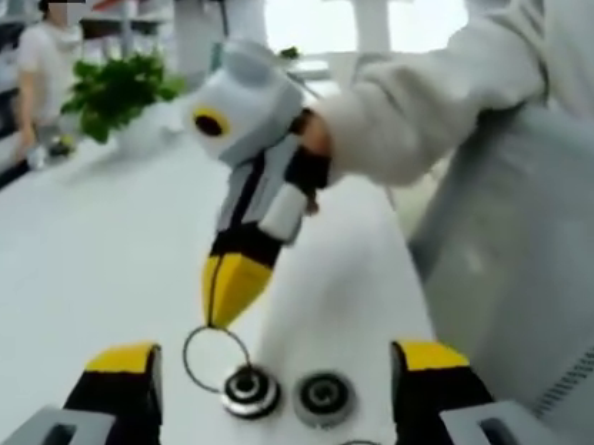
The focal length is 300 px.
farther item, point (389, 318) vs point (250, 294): point (389, 318)
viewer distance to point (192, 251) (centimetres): 35.3
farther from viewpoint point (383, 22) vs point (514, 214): point (383, 22)
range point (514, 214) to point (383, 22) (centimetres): 514.3
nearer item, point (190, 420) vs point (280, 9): point (190, 420)
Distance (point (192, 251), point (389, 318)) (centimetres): 23.7
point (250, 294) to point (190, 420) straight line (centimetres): 11.2
